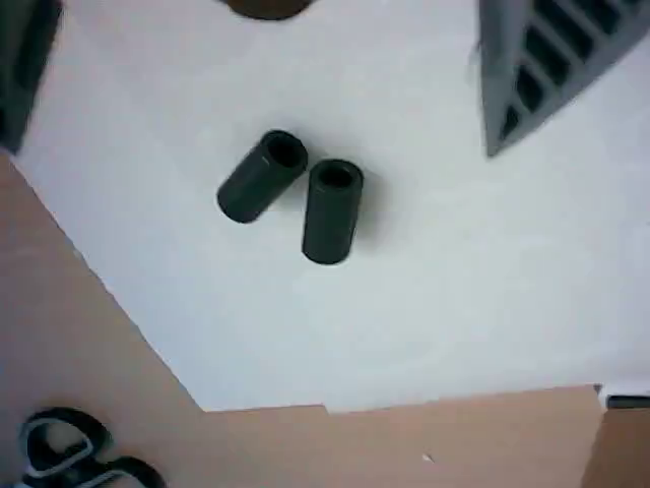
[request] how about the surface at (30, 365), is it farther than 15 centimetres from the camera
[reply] Yes
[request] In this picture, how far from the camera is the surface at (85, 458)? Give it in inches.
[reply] The depth is 8.2 inches.
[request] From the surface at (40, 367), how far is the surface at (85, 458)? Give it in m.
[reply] About 0.046 metres apart.
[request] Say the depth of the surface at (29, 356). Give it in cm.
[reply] Depth: 21.1 centimetres.
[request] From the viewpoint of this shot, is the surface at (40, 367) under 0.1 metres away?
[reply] No
